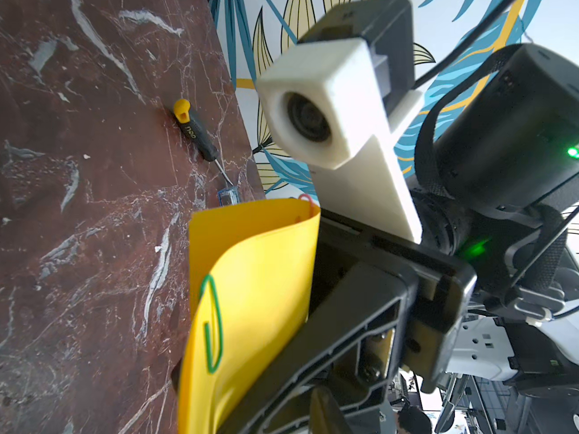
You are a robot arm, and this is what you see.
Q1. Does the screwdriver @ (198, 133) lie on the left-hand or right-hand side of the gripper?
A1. Left.

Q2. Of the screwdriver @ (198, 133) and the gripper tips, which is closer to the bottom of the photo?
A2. The gripper tips.

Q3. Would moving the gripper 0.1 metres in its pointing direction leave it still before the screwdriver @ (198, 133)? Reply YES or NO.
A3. YES.

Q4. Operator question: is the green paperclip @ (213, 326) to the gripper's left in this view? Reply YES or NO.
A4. YES.

